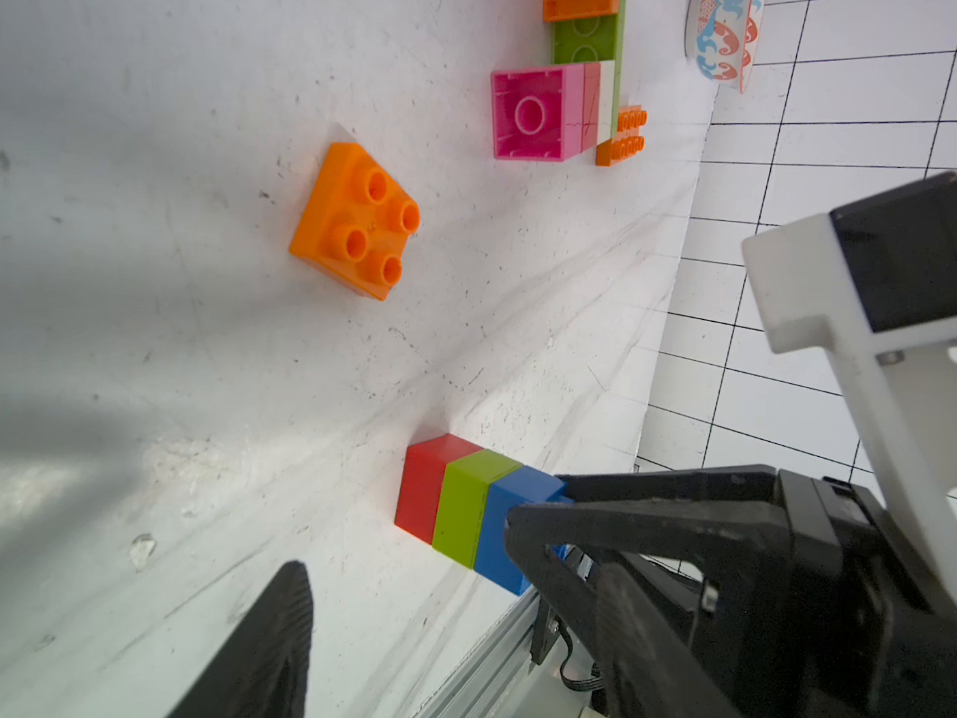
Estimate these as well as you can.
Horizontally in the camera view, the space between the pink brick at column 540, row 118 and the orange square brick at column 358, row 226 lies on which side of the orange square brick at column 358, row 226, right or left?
right
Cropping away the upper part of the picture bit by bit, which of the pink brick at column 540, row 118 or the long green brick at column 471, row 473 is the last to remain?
the long green brick
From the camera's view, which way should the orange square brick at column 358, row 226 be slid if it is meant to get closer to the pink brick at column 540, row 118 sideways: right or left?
right
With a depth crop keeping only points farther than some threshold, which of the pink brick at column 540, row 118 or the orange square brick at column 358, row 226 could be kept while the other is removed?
the pink brick
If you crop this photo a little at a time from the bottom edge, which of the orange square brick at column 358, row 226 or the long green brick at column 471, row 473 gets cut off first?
the long green brick
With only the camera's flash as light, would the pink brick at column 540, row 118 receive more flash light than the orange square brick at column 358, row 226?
no
